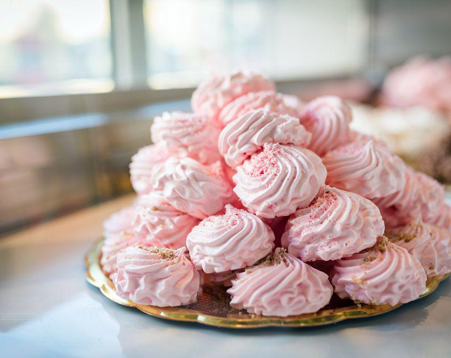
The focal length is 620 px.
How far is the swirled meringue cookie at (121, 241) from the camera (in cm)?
53.5
